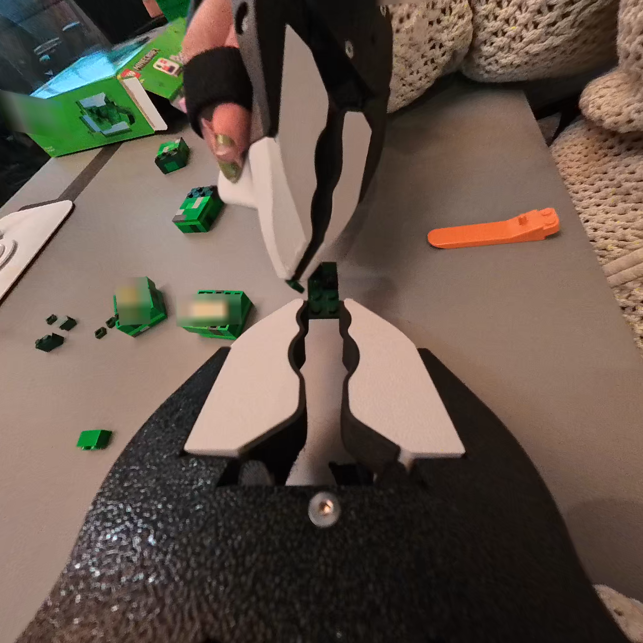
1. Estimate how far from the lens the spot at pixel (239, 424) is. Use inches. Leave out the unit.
2.7
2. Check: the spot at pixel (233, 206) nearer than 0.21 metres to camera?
no
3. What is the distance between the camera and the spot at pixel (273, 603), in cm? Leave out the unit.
3.9
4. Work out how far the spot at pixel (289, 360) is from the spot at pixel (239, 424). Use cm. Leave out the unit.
2.6
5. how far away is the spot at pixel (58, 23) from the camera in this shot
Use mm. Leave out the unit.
2515
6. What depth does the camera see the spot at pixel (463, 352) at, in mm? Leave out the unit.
149
